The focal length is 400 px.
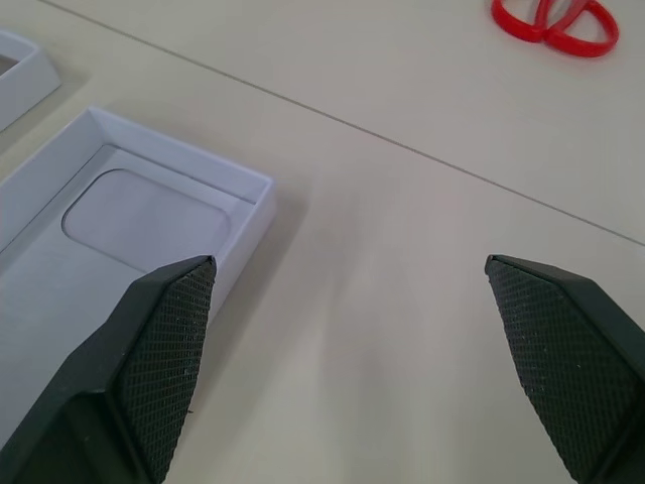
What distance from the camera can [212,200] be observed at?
0.20m

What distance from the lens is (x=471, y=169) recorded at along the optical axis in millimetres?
227

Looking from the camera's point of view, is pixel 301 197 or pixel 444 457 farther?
pixel 301 197

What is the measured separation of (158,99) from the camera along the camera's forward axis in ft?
0.79

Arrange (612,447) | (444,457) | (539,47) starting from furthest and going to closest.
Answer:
(539,47)
(444,457)
(612,447)

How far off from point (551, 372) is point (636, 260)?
0.18 m

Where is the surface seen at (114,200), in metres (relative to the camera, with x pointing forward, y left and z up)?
(0.200, 0.103, 0.021)

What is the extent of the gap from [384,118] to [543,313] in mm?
189

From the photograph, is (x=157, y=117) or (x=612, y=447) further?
(x=157, y=117)

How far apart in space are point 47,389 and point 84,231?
15.4 cm

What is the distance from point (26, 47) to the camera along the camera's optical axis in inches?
9.00

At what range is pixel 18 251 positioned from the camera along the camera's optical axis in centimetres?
18.3

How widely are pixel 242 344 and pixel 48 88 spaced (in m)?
0.20

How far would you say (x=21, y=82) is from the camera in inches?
8.48

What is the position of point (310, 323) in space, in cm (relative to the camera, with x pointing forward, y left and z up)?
(17.7, 0.3, -3.6)

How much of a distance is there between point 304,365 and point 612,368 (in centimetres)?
12.3

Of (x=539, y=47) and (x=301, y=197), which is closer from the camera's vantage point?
(x=301, y=197)

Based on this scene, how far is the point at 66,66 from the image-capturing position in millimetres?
251

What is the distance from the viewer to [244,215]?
7.87 inches

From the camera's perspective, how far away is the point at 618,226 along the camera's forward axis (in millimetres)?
214

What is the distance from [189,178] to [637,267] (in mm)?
237

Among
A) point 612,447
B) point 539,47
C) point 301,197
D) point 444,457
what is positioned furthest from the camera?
point 539,47

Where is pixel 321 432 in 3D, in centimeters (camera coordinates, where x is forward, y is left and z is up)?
(15.4, -0.2, -7.4)
